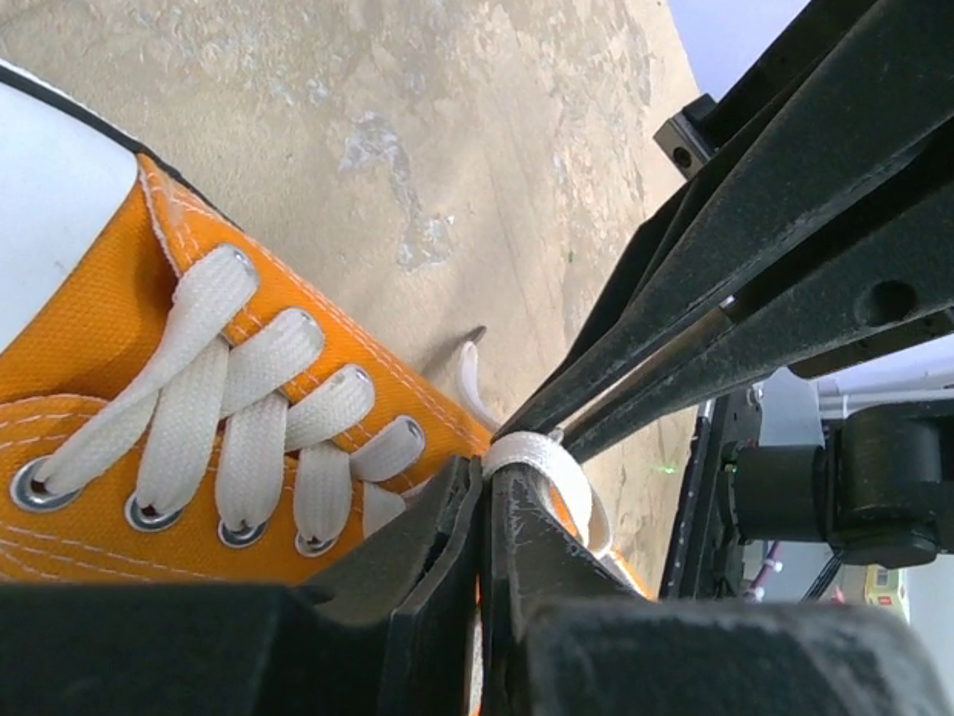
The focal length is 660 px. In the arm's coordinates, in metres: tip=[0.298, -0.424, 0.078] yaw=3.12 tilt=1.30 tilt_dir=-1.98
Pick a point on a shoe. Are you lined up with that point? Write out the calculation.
Shoe: at (111, 366)
Spot straight below the gripper: (487, 470)
Gap right in the picture ≈ -0.072 m
Gap up in the picture ≈ 0.010 m
Picture right, in the arm's axes = (cos(yaw), sin(yaw)) = (cos(3.12), sin(3.12)) = (-1.000, 0.022)
Picture up, in the arm's axes = (-sin(yaw), cos(yaw)) = (-0.022, -1.000)
Move = gap right × picture right + gap up × picture up = -0.072 × (-1.000, 0.022) + 0.010 × (-0.022, -1.000) = (0.072, -0.012) m
Target = tip + move = (0.298, -0.424) + (0.072, -0.012) = (0.370, -0.436) m
Distance to move = √(0.072² + (-0.012)²) = 0.073 m
Lined up (within 0.02 m)? 0.073 ≥ 0.02, so no
